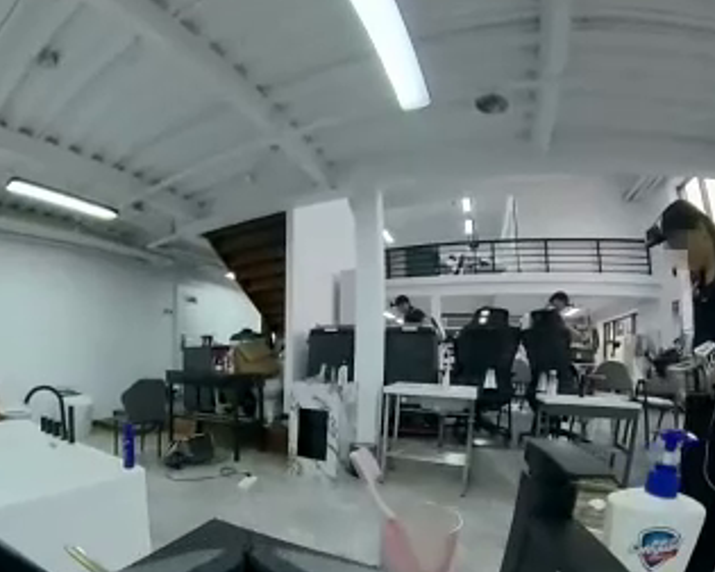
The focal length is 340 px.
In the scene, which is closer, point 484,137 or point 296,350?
point 484,137

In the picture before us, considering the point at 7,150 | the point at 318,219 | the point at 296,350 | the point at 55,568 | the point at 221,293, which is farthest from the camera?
the point at 221,293

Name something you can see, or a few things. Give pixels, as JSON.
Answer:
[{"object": "soap bottle", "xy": [657, 532]}, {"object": "black tap", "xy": [554, 518]}]

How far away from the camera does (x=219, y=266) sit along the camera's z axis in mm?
5775

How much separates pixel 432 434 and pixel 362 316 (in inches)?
55.84

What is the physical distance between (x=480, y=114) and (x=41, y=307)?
18.544 ft

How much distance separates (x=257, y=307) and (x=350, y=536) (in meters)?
4.429

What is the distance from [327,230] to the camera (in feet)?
16.609

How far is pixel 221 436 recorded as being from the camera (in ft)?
12.063

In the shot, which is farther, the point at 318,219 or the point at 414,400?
the point at 318,219

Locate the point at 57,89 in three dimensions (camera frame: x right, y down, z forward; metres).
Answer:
(-2.107, -1.712, 1.948)

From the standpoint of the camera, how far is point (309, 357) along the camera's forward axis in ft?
12.740

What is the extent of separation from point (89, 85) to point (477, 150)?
3443 mm

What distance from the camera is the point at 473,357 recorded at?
324.6 centimetres

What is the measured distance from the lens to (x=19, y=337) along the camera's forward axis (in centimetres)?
312.9

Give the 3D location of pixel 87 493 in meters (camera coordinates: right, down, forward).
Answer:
(-0.952, 0.731, 0.824)

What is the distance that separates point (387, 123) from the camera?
322.4 centimetres

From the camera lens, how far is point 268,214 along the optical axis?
433.2 cm
